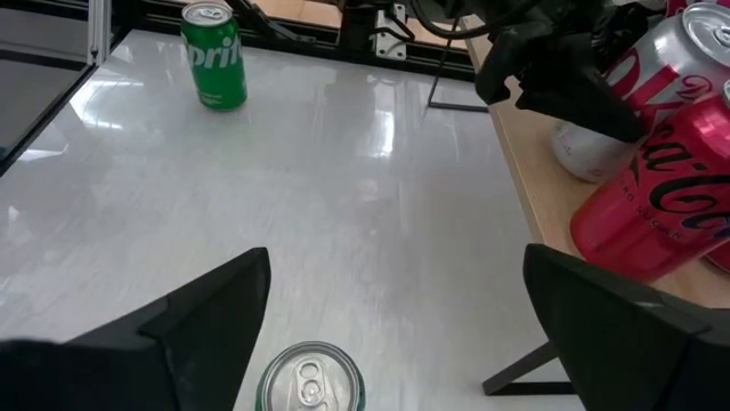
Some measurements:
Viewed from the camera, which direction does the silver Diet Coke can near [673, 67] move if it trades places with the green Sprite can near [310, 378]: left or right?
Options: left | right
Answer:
left
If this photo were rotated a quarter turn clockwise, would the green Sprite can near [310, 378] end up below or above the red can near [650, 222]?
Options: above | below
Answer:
above
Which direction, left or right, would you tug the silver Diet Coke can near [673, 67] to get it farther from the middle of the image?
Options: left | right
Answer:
right
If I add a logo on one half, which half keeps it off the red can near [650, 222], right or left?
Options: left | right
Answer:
left
